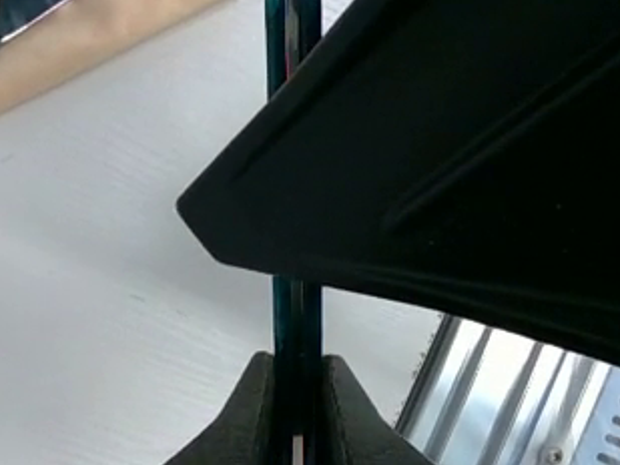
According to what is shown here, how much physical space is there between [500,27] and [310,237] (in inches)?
1.60

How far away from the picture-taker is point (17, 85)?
0.347 meters

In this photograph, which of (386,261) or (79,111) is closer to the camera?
(386,261)

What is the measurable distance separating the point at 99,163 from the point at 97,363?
0.301 ft

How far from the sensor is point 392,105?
0.313 feet

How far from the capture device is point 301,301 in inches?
4.93

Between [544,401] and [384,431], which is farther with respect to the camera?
[544,401]

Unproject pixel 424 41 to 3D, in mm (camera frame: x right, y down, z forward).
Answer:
(13, -21, 90)

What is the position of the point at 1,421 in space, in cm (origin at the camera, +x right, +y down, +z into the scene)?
(-14.0, 8.6, 35.1)

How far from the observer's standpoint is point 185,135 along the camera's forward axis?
37.0 cm

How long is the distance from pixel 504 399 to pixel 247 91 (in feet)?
0.661

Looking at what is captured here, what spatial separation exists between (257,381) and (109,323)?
248 millimetres

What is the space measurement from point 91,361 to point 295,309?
258mm

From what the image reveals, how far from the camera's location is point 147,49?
0.366 metres

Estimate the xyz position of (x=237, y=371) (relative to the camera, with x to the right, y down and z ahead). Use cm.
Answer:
(-3.5, 6.7, 37.3)

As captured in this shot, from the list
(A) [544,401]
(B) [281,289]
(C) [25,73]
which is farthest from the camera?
(A) [544,401]

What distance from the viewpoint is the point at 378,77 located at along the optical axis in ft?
0.311

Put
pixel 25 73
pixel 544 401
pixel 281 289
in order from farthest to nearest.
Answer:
pixel 544 401 → pixel 25 73 → pixel 281 289

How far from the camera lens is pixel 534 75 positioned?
0.084 metres

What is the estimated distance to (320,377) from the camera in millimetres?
132

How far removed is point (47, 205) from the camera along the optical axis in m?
0.356

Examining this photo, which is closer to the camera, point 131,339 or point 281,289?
point 281,289

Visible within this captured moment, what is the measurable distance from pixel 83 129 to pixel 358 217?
11.05 inches
